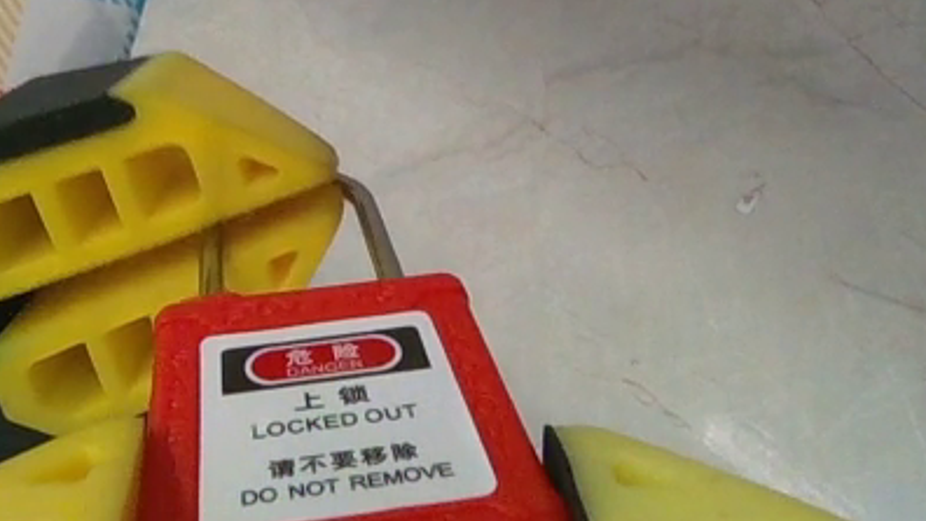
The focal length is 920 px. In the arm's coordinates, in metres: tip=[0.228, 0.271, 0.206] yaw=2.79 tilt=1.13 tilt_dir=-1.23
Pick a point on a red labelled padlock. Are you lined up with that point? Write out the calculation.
Red labelled padlock: at (340, 468)
Where the gripper would land if it went straight down: (352, 478)
Offset right in the image ~ 0.010 m
Offset up in the image ~ 0.002 m
Image right, in the arm's axes = (cos(yaw), sin(yaw)) = (cos(2.79), sin(2.79)) = (-0.939, 0.344)
Image up, in the arm's axes = (-sin(yaw), cos(yaw)) = (-0.344, -0.939)
Move = offset right * image right + offset up * image up = 0.010 * (-0.939, 0.344) + 0.002 * (-0.344, -0.939) = (-0.010, 0.002) m
Target = tip + move = (0.228, 0.271) + (-0.010, 0.002) = (0.218, 0.273) m
Length of the move = sqrt((-0.010)**2 + 0.002**2) = 0.010 m
Lined up (within 0.02 m)? 0.010 < 0.02, so yes
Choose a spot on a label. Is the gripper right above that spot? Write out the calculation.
Label: at (340, 419)
Where the gripper would land if it went straight down: (352, 478)
Offset right in the image ~ 0.007 m
Offset up in the image ~ 0.006 m
Image right, in the arm's axes = (cos(yaw), sin(yaw)) = (cos(2.79), sin(2.79)) = (-0.939, 0.344)
Image up, in the arm's axes = (-sin(yaw), cos(yaw)) = (-0.344, -0.939)
Move = offset right * image right + offset up * image up = 0.007 * (-0.939, 0.344) + 0.006 * (-0.344, -0.939) = (-0.009, -0.003) m
Target = tip + move = (0.228, 0.271) + (-0.009, -0.003) = (0.219, 0.268) m
Length of the move = sqrt((-0.009)**2 + (-0.003)**2) = 0.009 m
Lined up (within 0.02 m)? 0.009 < 0.02, so yes
